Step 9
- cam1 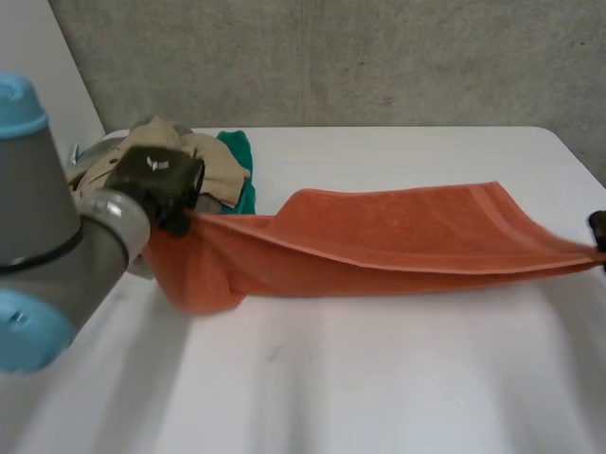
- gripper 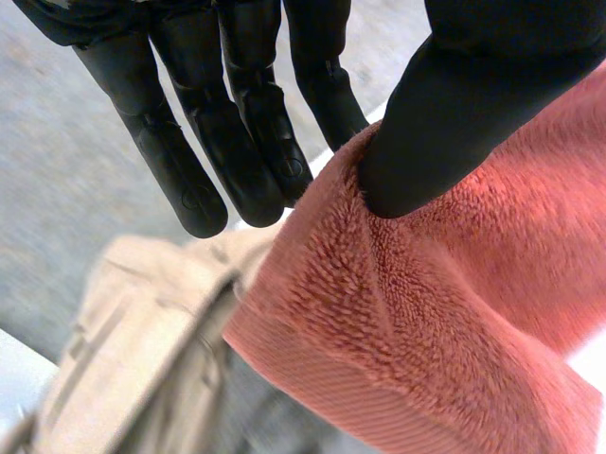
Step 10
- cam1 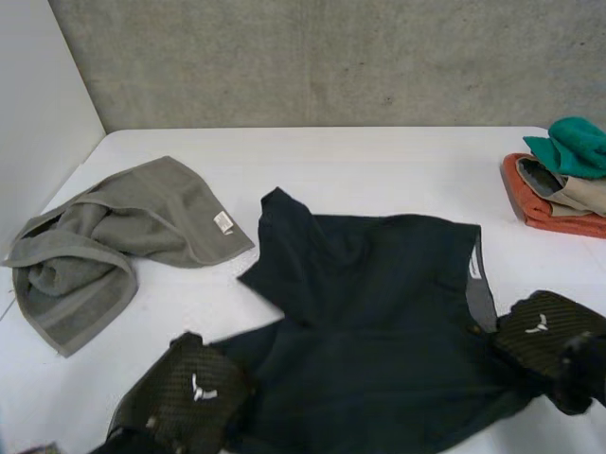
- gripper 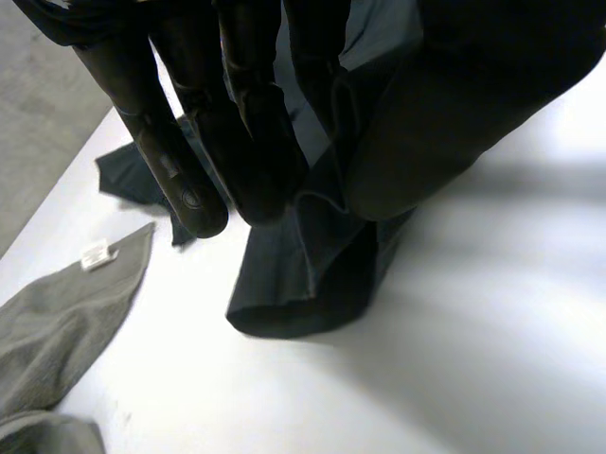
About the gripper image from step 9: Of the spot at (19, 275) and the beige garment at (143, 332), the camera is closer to the beige garment at (143, 332).
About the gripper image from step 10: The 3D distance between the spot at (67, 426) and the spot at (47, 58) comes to 69.2 cm.
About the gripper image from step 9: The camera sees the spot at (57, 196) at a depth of 58.4 cm.
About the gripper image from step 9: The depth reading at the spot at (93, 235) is 62.0 cm.
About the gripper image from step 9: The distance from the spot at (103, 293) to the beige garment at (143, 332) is 9.5 cm.
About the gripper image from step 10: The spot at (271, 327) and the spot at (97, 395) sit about 19.8 cm from each other.
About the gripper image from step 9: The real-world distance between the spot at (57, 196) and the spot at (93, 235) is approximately 8.1 cm.
